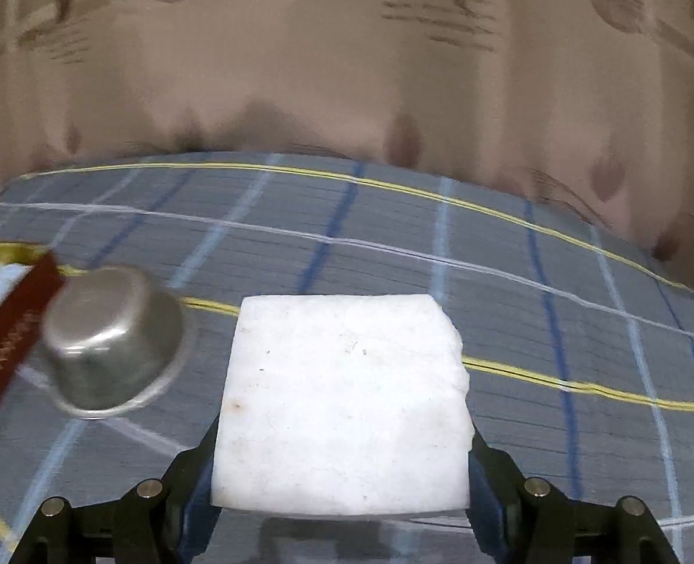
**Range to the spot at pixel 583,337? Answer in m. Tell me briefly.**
That's 0.257 m.

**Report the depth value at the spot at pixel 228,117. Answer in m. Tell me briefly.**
Roughly 0.415 m.

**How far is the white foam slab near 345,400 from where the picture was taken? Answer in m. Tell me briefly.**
Depth: 0.094 m.

